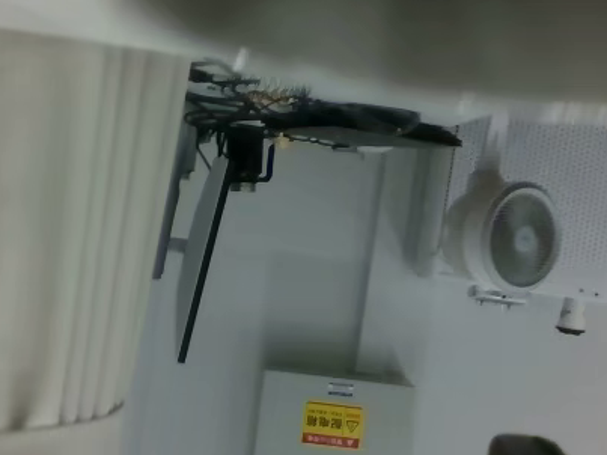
Prompt: What depth does the camera see point (x=368, y=280) at?
(A) 8 feet
(B) 11 feet
(C) 17 feet
Response: (B)

Prompt: Along the viewing direction, how far away is point (x=259, y=348)?
(A) 7 feet
(B) 4 feet
(C) 11 feet
Response: (C)

Prompt: distance from point (x=368, y=280) to point (x=556, y=283)?
(A) 1 foot
(B) 2 feet
(C) 3 feet
Response: (B)

Prompt: What's the depth to point (x=250, y=249)?
(A) 11 feet
(B) 7 feet
(C) 5 feet
Response: (A)

Prompt: What's the depth of point (x=451, y=160) in this frame?
(A) 5 feet
(B) 23 feet
(C) 11 feet
(D) 50 feet
Response: (C)

Prompt: Say the depth of point (x=335, y=175).
(A) 23 feet
(B) 6 feet
(C) 46 feet
(D) 11 feet
Response: (D)

